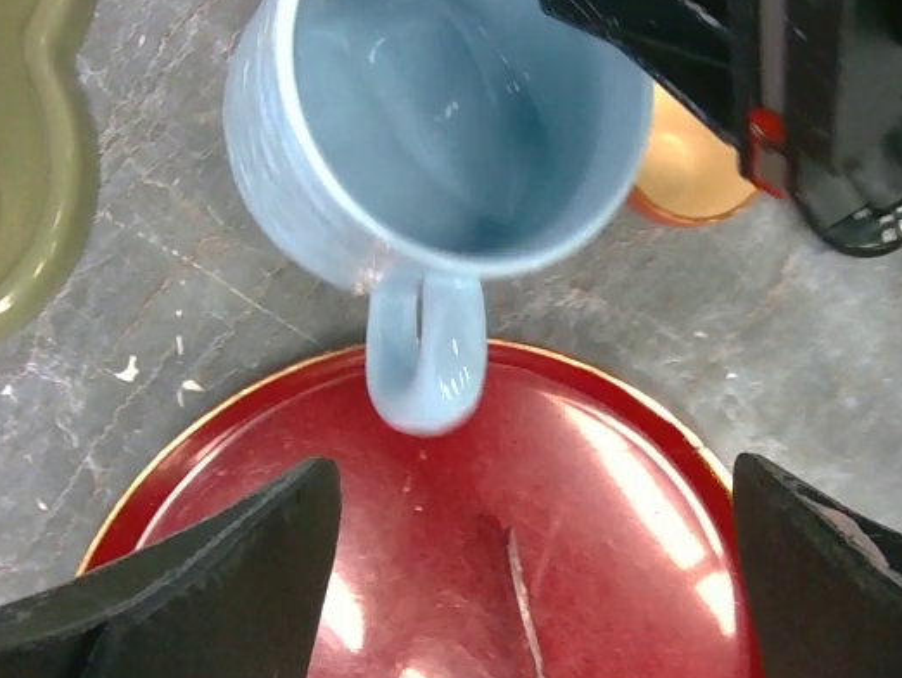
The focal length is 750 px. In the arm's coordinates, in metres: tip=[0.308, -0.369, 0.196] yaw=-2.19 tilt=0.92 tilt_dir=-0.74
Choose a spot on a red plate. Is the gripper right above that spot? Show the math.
Red plate: at (574, 473)
Going straight down, the gripper lands at: (474, 436)
Offset right in the picture: about 0.044 m
Offset up in the picture: about -0.017 m
Picture right, in the arm's axes = (cos(yaw), sin(yaw)) = (cos(-2.19), sin(-2.19)) = (-0.580, -0.814)
Picture up, in the arm's axes = (-sin(yaw), cos(yaw)) = (0.814, -0.580)
Move = offset right * picture right + offset up * picture up = 0.044 * (-0.580, -0.814) + (-0.017) * (0.814, -0.580) = (-0.039, -0.026) m
New position = tip + move = (0.308, -0.369) + (-0.039, -0.026) = (0.269, -0.395) m
Length of the move = sqrt((-0.039)^2 + (-0.026)^2) = 0.047 m
Lined up (within 0.02 m)? 0.047 >= 0.02, so no
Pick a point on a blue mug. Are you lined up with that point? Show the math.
Blue mug: at (436, 118)
Going straight down, the gripper lands at: (474, 436)
Offset right in the picture: about -0.017 m
Offset up in the picture: about 0.102 m
Picture right, in the arm's axes = (cos(yaw), sin(yaw)) = (cos(-2.19), sin(-2.19)) = (-0.580, -0.814)
Picture up, in the arm's axes = (-sin(yaw), cos(yaw)) = (0.814, -0.580)
Move = offset right * picture right + offset up * picture up = -0.017 * (-0.580, -0.814) + 0.102 * (0.814, -0.580) = (0.093, -0.045) m
New position = tip + move = (0.308, -0.369) + (0.093, -0.045) = (0.401, -0.414) m
Length of the move = sqrt(0.093^2 + (-0.045)^2) = 0.103 m
Lined up (within 0.02 m)? 0.103 >= 0.02, so no
